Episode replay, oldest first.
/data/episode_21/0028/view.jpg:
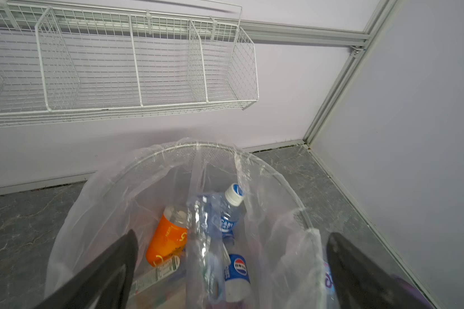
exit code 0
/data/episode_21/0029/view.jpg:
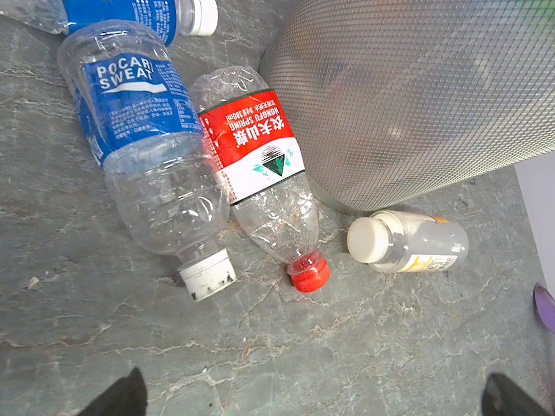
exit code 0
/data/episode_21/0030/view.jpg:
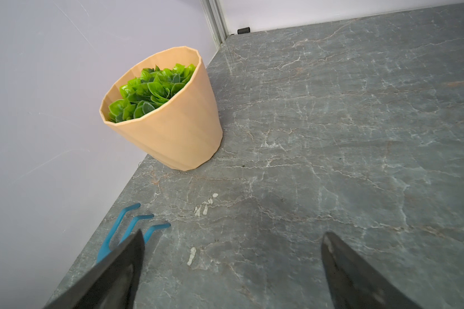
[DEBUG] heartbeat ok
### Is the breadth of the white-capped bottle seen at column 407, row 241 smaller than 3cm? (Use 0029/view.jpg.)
no

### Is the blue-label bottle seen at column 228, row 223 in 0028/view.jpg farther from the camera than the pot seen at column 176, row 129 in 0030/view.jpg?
yes

